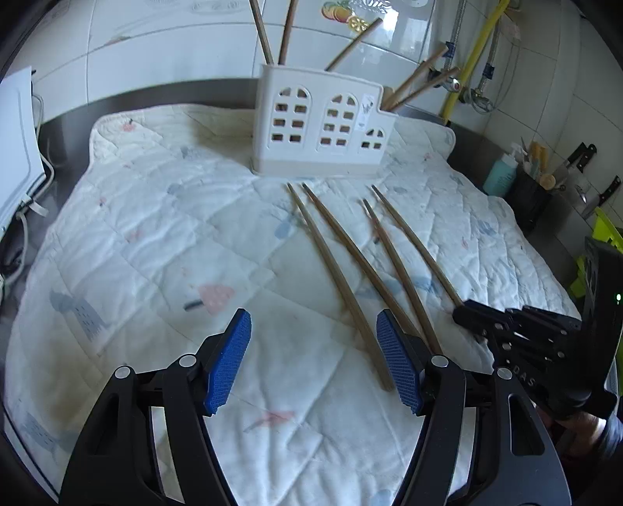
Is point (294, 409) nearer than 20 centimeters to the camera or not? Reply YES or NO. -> YES
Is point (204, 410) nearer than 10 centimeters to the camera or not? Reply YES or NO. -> YES
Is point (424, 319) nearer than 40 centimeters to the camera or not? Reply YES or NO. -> YES
